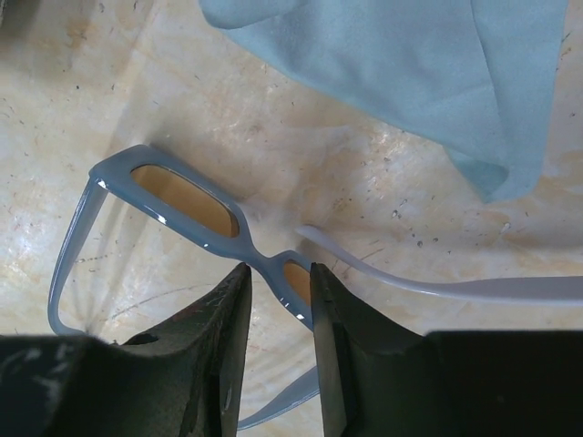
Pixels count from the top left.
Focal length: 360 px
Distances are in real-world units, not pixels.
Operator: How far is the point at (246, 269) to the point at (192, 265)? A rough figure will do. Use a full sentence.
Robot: As the crow flies, the point at (246, 269) to the point at (192, 265) is 0.07 metres.
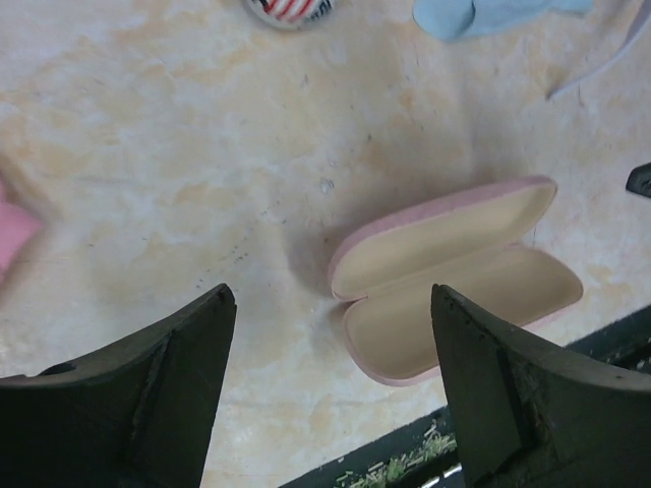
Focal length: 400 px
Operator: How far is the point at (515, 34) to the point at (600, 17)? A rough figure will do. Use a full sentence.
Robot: As the crow flies, the point at (515, 34) to the point at (600, 17) is 0.10 metres.
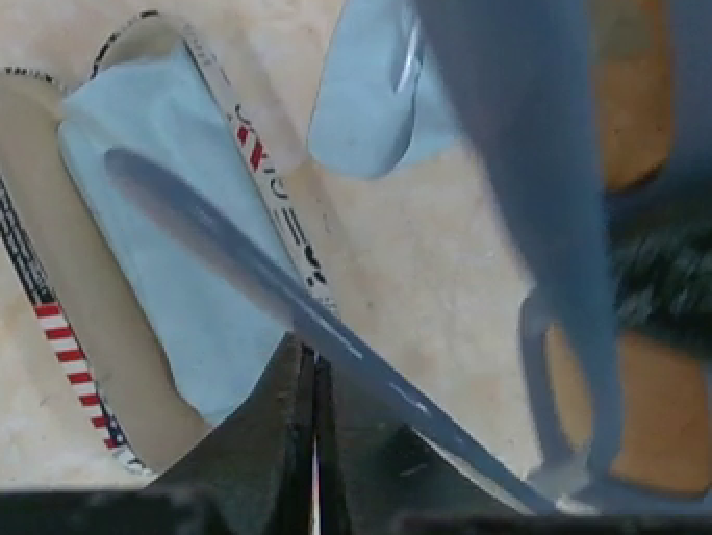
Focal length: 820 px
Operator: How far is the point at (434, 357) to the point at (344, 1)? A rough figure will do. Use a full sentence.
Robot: As the crow flies, the point at (434, 357) to the point at (344, 1) is 0.16 metres.
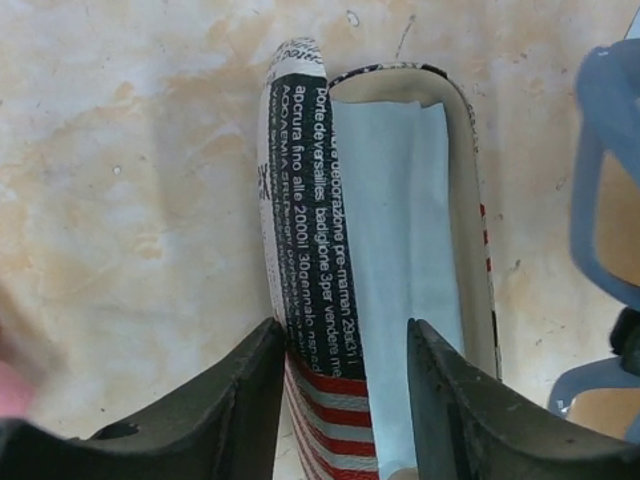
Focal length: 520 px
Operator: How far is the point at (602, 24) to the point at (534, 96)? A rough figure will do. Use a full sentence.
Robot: As the crow flies, the point at (602, 24) to the point at (534, 96) is 0.05 metres.
